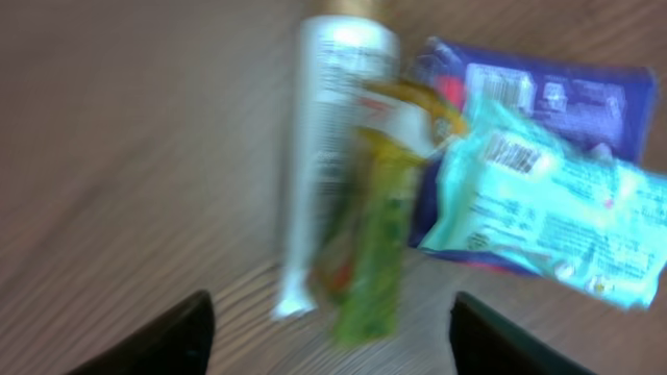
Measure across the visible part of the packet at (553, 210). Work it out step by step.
True size ≈ 7.0 cm
Edge pixels: (535, 273), (572, 146)
Size in pixels = √((572 − 535)² + (273 − 146)²) = 132 px
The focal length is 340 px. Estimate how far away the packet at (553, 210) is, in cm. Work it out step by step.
Distance = focal length × true size ÷ size in pixels = 340 × 7.0 ÷ 132 = 18.0 cm
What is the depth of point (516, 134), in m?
0.168
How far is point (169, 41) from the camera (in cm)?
23.3
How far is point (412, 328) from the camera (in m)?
0.264
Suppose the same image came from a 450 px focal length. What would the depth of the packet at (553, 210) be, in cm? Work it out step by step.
Distance = focal length × true size ÷ size in pixels = 450 × 7.0 ÷ 132 = 23.9 cm
